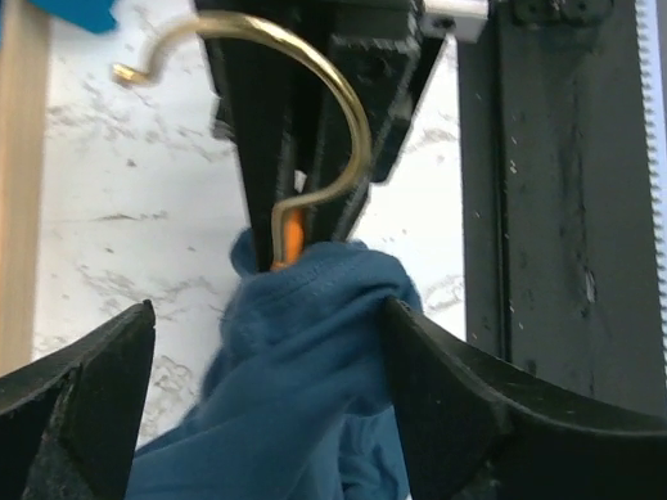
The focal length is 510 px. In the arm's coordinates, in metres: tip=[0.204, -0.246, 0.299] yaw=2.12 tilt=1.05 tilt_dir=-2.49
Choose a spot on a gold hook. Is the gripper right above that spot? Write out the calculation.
Gold hook: pixel (233, 25)
Where the gripper would land: (268, 314)
Gap right in the picture ≈ -0.002 m
Gap up in the picture ≈ 0.071 m
Picture right, in the arm's axes = (cos(yaw), sin(yaw)) = (cos(2.12), sin(2.12)) = (-0.522, 0.853)
Picture up, in the arm's axes = (-sin(yaw), cos(yaw)) = (-0.853, -0.522)
Move = gap right · picture right + gap up · picture up = -0.002 · (-0.522, 0.853) + 0.071 · (-0.853, -0.522) = (-0.060, -0.039) m
New position = tip + move = (0.204, -0.246) + (-0.060, -0.039) = (0.144, -0.285) m
Distance to move = √((-0.060)² + (-0.039)²) = 0.072 m
Lined up (within 0.02 m)? 0.072 ≥ 0.02, so no
